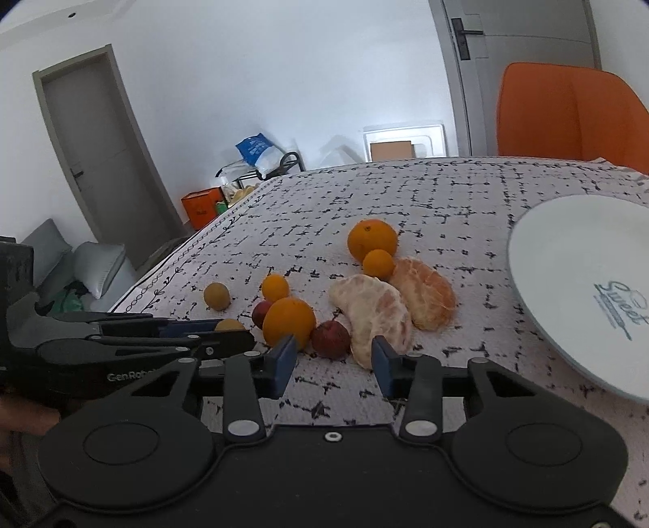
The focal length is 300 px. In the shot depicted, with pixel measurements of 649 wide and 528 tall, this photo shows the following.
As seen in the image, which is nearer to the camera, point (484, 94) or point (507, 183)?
point (507, 183)

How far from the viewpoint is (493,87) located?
1167 millimetres

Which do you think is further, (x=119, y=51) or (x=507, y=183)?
(x=119, y=51)

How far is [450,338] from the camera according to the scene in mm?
180

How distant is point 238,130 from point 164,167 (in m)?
0.985

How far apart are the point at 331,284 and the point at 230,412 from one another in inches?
7.84

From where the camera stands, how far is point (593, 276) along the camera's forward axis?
16.8 cm

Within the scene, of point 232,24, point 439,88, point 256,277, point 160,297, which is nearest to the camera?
point 256,277

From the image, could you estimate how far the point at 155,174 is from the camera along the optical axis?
2.296 meters

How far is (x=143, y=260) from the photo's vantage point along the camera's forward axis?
2.362 m

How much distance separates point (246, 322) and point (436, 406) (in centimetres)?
20.8

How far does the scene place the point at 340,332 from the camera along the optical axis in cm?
19.1

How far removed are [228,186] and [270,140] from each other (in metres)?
0.434

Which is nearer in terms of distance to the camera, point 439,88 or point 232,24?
point 439,88

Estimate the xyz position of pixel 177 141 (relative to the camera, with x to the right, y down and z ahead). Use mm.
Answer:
(-1325, -1078, 2175)

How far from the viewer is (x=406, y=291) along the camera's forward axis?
0.213 m

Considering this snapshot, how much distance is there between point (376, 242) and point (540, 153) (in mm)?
543

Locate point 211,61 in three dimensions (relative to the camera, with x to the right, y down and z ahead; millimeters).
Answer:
(-847, -1442, 1625)

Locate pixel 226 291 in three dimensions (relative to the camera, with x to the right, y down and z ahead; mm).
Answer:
(-99, 21, 269)

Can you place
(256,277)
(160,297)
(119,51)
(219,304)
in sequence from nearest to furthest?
1. (219,304)
2. (256,277)
3. (160,297)
4. (119,51)

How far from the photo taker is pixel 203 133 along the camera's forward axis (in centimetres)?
203.1

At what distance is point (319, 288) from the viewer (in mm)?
258

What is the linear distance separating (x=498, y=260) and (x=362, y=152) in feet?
5.431
